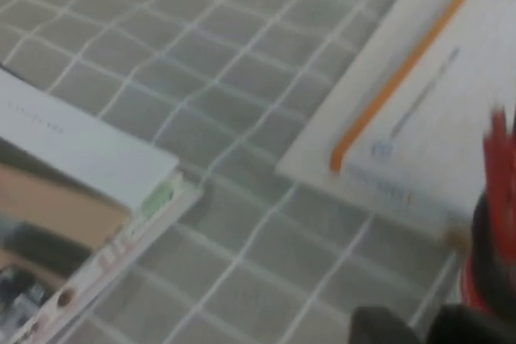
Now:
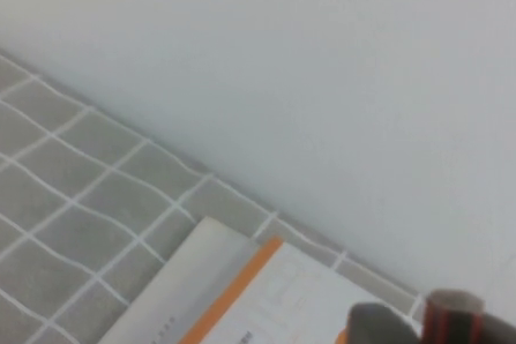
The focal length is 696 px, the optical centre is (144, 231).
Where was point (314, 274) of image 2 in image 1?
[506, 1]
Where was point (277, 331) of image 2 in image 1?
[480, 43]
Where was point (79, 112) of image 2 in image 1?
out of view
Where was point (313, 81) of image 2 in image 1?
out of view
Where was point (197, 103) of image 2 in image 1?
out of view
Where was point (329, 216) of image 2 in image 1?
out of view
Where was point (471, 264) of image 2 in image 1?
out of view
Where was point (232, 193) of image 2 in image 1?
out of view
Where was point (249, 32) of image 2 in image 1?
out of view
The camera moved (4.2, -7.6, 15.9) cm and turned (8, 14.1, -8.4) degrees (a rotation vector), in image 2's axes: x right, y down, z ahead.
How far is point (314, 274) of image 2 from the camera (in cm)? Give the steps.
Same point in image 1: (506, 1)
Lens distortion: small
Corrected for the turn = (506, 1) rotated by (-8, -14.1, 8.4) degrees = (322, 157)
Shift in y = 157 - 274 = -117 px
Pixels from centre = 157 - 231 = -74 px
Depth = (focal length * move down - pixels from centre * move ahead) / shift = (696 * (-7.6) - (-74) * 15.9) / (-117) = (-5289.6 - (-1176.6)) / (-117) = -4113 / (-117) = 35.2 cm
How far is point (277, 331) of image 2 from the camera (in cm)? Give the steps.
Same point in image 1: (480, 43)
Lens distortion: small
Corrected for the turn = (480, 43) rotated by (-8, -14.1, 8.4) degrees = (297, 189)
Shift in y = 189 - 331 = -142 px
Pixels from centre = 189 - 231 = -42 px
Depth = (focal length * move down - pixels from centre * move ahead) / shift = (696 * (-7.6) - (-42) * 15.9) / (-142) = (-5289.6 - (-667.8)) / (-142) = -4621.8 / (-142) = 32.5 cm
